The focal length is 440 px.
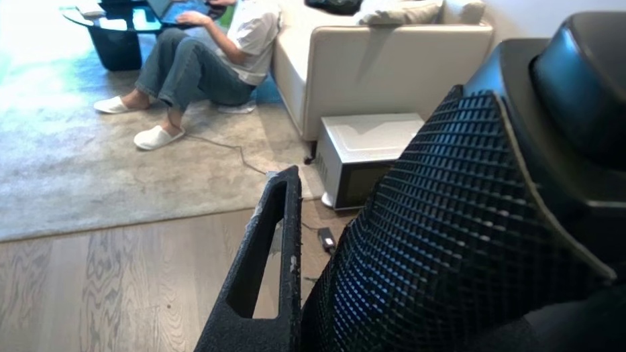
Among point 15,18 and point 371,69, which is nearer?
point 371,69

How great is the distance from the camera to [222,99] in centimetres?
235.2

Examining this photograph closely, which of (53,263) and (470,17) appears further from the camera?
(470,17)

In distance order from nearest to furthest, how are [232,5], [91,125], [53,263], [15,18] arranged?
[53,263] < [91,125] < [232,5] < [15,18]

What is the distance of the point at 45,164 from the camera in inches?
75.33

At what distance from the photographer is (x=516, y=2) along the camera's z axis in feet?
5.702

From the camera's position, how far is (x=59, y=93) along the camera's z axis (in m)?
2.385

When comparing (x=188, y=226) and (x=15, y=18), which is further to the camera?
(x=15, y=18)

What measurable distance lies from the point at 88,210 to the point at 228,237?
22.98 inches

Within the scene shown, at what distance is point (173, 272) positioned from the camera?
5.033 feet

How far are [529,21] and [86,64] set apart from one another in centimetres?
245.2

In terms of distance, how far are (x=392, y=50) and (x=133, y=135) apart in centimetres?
129.9

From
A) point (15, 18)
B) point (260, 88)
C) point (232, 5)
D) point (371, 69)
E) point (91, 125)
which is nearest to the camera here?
point (371, 69)

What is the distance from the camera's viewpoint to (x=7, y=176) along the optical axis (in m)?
1.827

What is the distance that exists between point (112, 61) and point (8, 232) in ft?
4.088

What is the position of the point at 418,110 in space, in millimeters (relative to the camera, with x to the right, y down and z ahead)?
(490, -303, 2037)

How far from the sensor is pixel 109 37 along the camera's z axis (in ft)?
7.833

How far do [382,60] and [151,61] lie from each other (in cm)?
110.2

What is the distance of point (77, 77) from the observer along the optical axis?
2.550 m

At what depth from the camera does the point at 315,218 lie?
5.929 feet

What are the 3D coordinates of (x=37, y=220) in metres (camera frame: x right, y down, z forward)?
(-1.067, 0.175, 1.649)

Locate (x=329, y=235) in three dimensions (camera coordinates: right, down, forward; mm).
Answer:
(67, 235, 1702)

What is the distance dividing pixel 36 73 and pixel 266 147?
4.981ft
